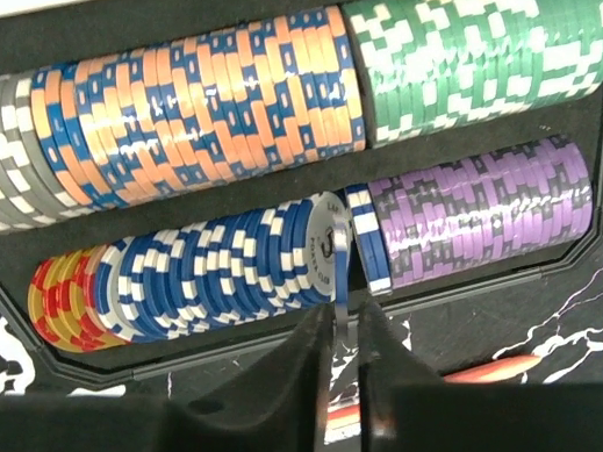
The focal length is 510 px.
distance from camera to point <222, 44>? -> Roughly 5 inches
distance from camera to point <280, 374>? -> Roughly 4 inches
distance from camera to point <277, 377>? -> Roughly 4 inches
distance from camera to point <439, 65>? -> Roughly 5 inches
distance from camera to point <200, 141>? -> Roughly 5 inches
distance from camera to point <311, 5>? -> Roughly 5 inches
